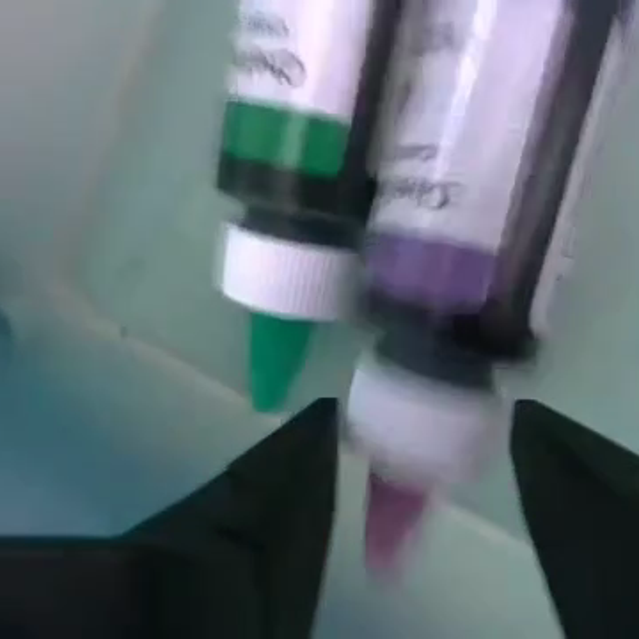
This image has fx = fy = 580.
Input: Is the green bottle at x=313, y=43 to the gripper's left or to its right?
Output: left
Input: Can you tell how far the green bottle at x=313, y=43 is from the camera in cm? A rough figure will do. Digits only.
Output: 9
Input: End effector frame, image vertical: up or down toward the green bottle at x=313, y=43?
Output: up
